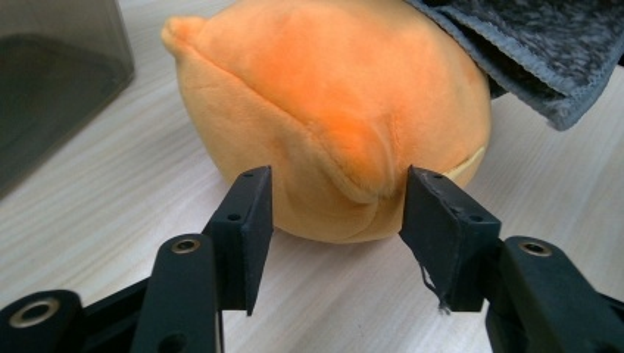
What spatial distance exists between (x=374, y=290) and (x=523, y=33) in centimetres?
12.8

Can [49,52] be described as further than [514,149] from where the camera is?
No

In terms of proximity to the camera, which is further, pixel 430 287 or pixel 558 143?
pixel 558 143

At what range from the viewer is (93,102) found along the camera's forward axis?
0.672ft

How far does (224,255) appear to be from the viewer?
0.073 metres

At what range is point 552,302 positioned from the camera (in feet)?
0.170

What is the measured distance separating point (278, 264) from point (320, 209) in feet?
0.168

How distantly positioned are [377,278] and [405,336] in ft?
0.092

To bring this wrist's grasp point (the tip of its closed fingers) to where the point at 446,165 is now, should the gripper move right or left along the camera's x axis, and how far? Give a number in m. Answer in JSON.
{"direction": "right", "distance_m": 0.040}

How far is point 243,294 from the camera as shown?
7.6cm

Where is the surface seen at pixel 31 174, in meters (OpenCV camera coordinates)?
(-0.158, -0.001, 0.179)

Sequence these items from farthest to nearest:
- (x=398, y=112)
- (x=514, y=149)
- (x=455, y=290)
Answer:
(x=514, y=149), (x=398, y=112), (x=455, y=290)

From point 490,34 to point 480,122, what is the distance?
0.035 meters

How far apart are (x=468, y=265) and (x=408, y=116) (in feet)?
0.213

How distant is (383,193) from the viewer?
0.325 ft

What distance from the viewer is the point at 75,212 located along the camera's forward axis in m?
0.168

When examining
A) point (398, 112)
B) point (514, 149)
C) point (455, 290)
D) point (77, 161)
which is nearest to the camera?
point (455, 290)

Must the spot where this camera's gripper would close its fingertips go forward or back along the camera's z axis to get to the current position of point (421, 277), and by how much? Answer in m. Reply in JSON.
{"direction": "forward", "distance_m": 0.049}

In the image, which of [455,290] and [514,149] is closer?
[455,290]

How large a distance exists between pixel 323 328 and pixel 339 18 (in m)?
0.133

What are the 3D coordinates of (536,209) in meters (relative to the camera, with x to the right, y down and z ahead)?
(0.139, 0.021, 0.194)

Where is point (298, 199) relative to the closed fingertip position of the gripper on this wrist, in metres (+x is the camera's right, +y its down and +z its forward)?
(-0.015, 0.002, 0.000)

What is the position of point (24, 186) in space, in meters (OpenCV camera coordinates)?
(-0.158, 0.006, 0.174)

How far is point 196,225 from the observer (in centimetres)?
16.9

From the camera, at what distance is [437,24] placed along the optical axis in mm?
129

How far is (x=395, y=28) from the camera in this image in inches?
4.93

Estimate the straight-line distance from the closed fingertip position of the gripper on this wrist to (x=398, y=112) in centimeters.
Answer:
3.9
